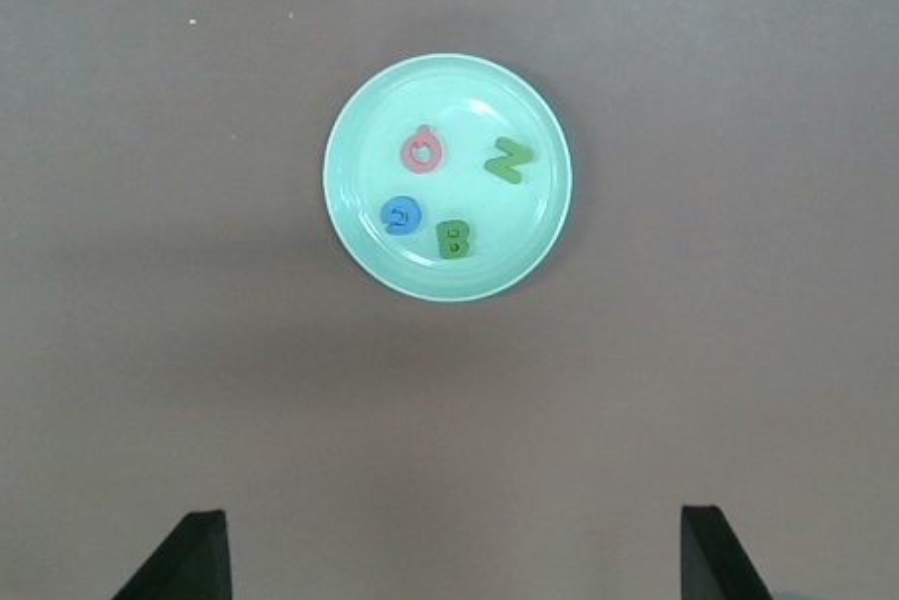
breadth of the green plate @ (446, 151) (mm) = 200
